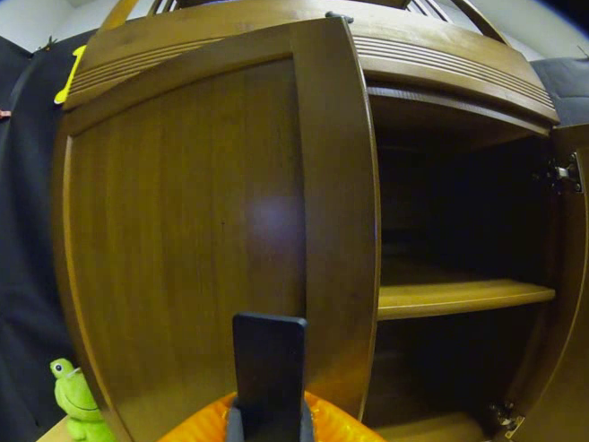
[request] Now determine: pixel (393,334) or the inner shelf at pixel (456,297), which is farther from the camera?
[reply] The farther one is pixel (393,334).
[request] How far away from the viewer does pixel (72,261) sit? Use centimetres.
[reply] 20 cm.
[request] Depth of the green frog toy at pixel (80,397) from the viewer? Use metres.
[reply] Its depth is about 0.28 m.
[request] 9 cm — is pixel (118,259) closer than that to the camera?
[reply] no
